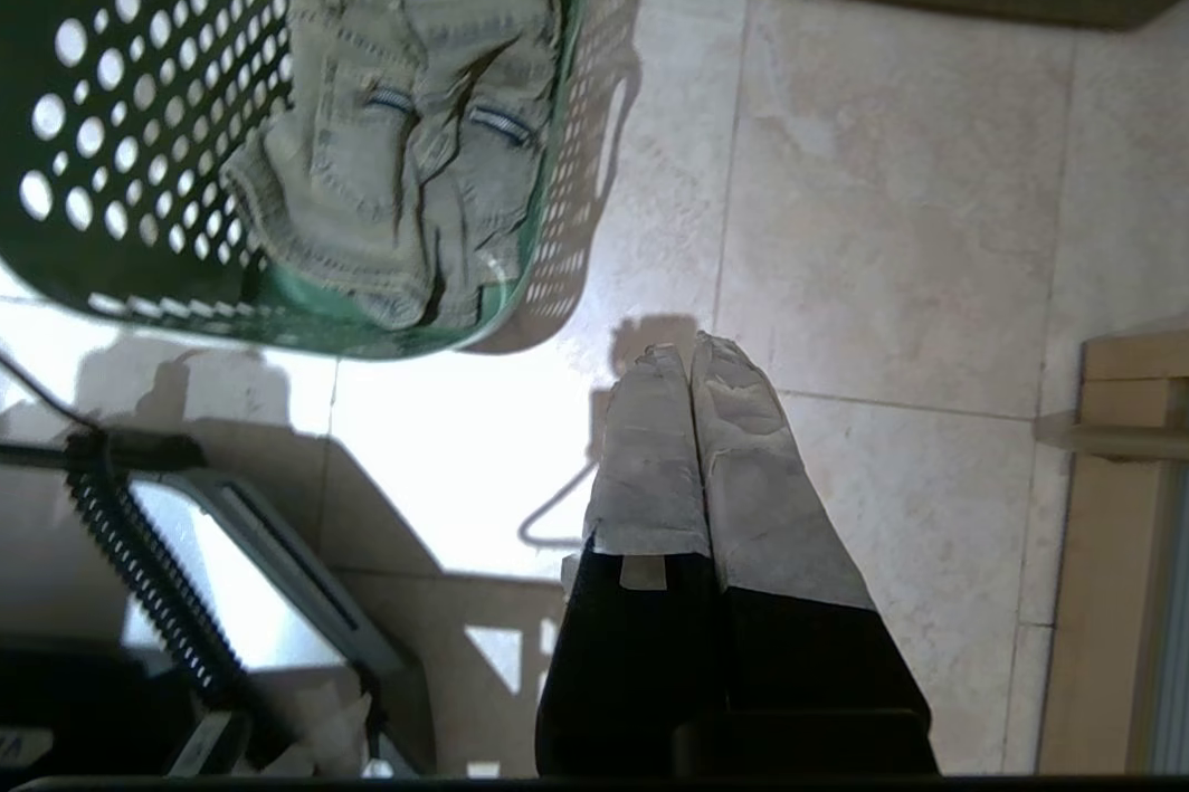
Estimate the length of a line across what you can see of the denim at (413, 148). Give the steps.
Actual size ≈ 21.4 cm
Edge pixels: (268, 122), (536, 170)
Size in the image = √((536 − 268)² + (170 − 122)²) = 272 px
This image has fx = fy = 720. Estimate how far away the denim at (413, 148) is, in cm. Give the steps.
Depth = focal length × actual size ÷ size in the image = 720 × 21.4 ÷ 272 = 56.6 cm
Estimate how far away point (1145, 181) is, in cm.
72.9
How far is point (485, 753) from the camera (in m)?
0.668
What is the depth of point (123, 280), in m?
0.427
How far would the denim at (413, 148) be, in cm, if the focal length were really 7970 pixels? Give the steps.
Depth = focal length × actual size ÷ size in the image = 7970 × 21.4 ÷ 272 = 627.1 cm
